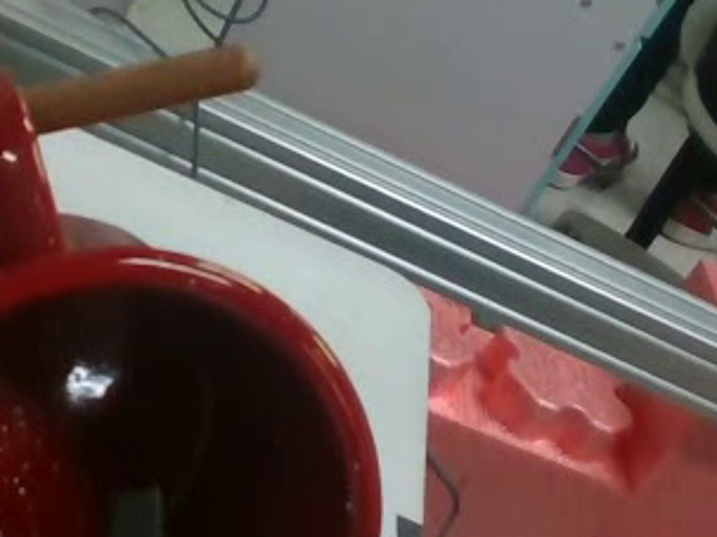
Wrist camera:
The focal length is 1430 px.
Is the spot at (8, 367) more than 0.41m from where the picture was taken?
no

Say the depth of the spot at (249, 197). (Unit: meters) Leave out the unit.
0.996

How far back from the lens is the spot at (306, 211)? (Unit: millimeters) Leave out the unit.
1003

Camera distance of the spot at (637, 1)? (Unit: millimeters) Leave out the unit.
1145

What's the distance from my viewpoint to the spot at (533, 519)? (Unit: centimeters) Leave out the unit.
124.6

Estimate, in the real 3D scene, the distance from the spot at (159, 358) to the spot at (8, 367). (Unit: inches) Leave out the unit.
1.4

